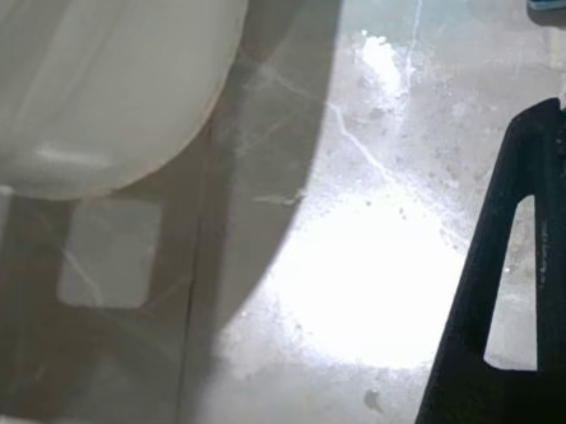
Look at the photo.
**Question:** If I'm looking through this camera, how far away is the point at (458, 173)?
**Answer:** 69.0 centimeters

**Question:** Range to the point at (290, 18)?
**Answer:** 75.5 centimeters

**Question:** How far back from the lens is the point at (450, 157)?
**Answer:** 69.5 centimeters

